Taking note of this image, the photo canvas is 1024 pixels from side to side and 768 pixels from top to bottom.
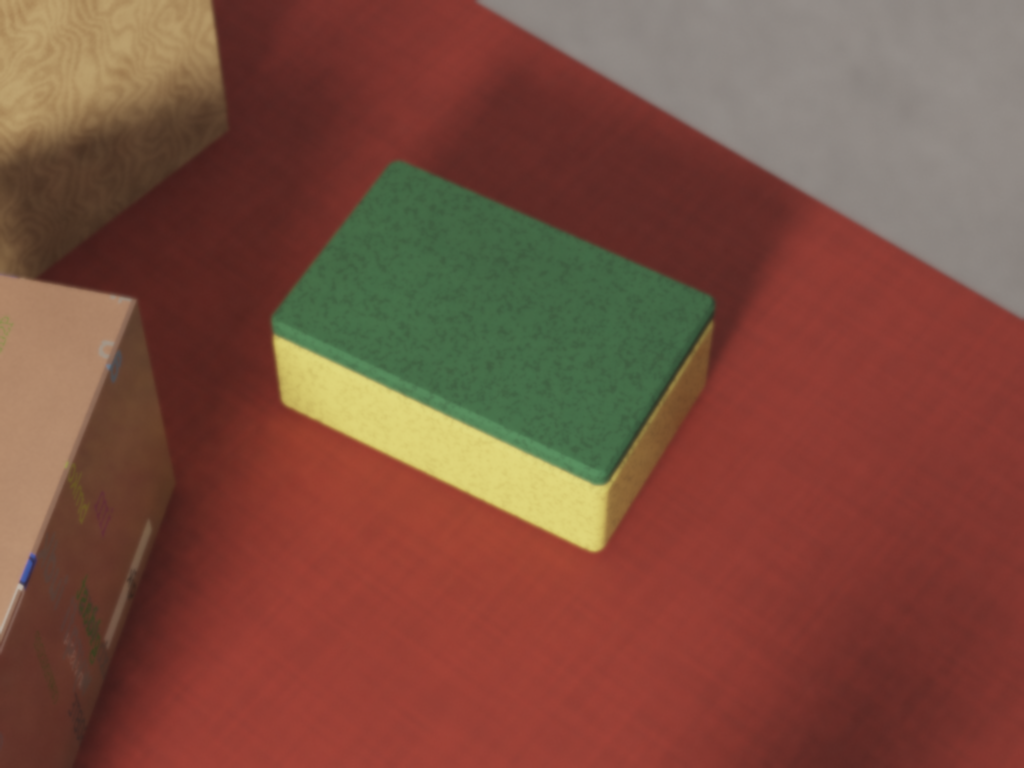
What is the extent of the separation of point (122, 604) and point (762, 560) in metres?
0.146

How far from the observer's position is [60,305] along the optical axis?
48.2cm

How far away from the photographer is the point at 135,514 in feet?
1.686

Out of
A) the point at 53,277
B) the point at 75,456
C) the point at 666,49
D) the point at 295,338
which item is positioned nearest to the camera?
the point at 75,456

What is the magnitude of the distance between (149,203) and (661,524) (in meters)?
0.160

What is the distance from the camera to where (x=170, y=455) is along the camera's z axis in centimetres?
54.8

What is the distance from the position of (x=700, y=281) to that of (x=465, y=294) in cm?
7.4

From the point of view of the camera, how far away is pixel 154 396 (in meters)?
0.511

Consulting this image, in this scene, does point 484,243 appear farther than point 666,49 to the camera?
No

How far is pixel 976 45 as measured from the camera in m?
1.042

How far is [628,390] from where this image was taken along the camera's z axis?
20.39 inches

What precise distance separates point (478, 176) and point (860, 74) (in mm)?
546

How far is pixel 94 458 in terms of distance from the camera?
475mm

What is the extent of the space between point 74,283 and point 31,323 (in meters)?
0.099

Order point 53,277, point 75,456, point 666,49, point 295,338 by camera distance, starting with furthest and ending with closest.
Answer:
1. point 666,49
2. point 53,277
3. point 295,338
4. point 75,456

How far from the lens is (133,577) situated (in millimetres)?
522

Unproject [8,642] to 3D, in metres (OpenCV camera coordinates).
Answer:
(-0.096, 0.049, 0.442)

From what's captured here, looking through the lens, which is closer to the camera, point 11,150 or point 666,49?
point 11,150

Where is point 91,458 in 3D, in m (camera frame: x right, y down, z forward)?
(-0.086, 0.015, 0.473)

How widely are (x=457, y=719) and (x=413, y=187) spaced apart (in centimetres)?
12.8

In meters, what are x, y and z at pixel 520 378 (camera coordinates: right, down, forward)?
(0.002, -0.001, 0.520)

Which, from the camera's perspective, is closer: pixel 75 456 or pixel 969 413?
pixel 75 456

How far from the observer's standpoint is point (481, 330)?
527 millimetres
